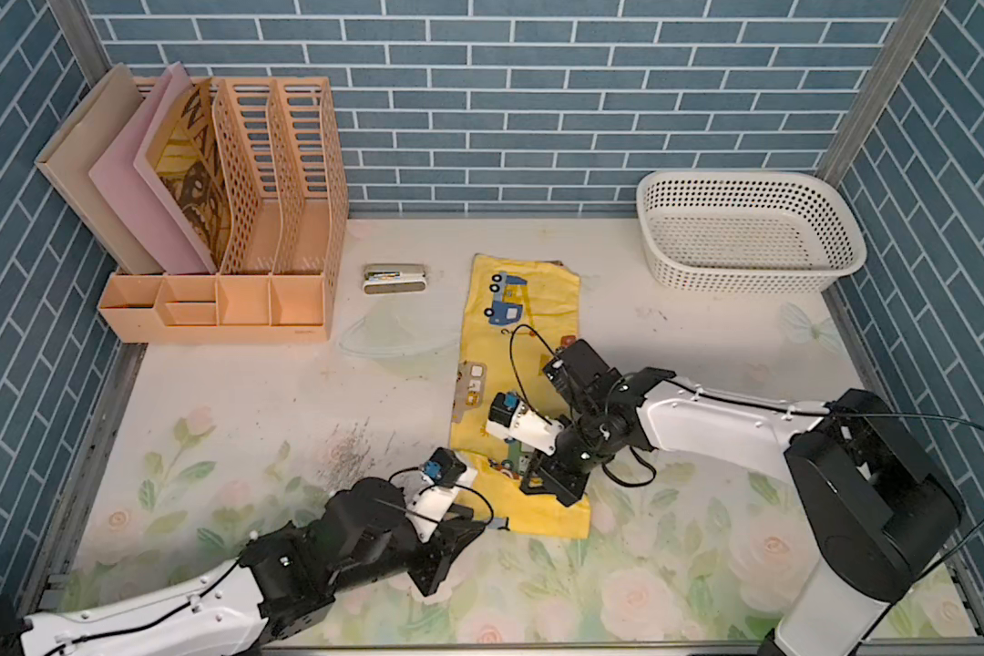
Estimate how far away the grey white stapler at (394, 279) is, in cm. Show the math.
True size: about 11.3 cm
Endpoints: (360, 279), (428, 279)
Size in the image = 428 - 360 = 68 px
Focal length: about 670 px
Distance from the camera = focal length * true size / size in the image = 670 * 11.3 / 68 = 111.3 cm
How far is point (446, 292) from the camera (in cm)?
112.1
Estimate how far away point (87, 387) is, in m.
1.006
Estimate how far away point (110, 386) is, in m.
1.060
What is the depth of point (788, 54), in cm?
102.0
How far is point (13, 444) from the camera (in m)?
0.836
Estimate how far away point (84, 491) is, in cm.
92.8
